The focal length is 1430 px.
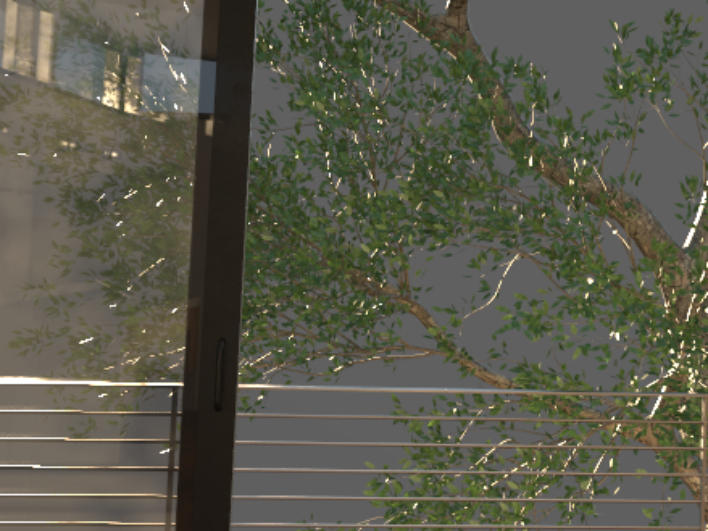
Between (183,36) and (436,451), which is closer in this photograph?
(183,36)

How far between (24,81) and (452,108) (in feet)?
20.7

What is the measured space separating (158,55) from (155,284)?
0.55 meters

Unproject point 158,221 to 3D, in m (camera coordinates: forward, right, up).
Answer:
(3.56, -0.45, 0.11)

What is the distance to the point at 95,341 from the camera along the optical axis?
357 centimetres

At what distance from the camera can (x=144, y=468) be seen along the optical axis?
3571mm

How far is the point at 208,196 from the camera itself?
3546 mm

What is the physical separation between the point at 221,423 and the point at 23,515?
490 millimetres

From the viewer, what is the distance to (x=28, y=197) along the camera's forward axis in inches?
141

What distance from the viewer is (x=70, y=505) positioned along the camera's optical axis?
3.59 m

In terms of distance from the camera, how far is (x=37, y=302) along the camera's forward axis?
3580mm

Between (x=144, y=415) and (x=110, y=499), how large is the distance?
0.21 meters

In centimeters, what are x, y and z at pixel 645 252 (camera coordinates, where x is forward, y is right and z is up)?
(1254, 257, 10)

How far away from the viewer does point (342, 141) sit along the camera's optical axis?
33.4ft

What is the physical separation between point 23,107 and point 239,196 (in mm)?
547

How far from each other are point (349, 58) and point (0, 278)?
6135mm

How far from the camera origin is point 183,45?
354cm

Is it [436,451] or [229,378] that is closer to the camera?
[229,378]

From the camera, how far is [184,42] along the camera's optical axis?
11.6 feet

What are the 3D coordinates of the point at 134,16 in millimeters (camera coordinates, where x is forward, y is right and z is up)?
(3549, -520, 601)
